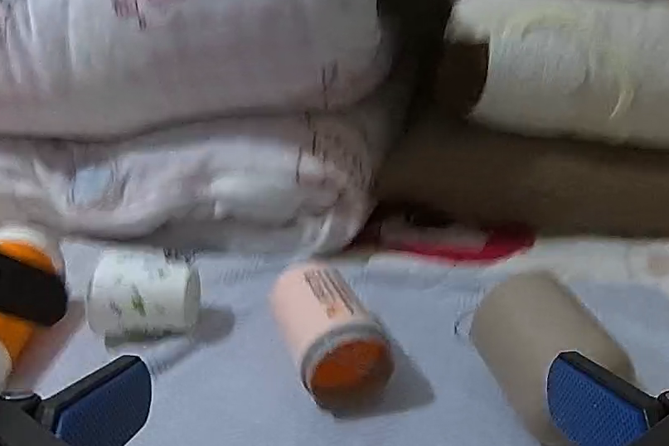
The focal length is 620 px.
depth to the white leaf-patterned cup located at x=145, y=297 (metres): 0.456
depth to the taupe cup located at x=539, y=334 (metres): 0.361
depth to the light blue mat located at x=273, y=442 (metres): 0.376
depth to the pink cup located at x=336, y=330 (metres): 0.382
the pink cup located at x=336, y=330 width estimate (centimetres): 5.9
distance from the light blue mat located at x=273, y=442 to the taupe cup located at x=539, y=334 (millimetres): 180
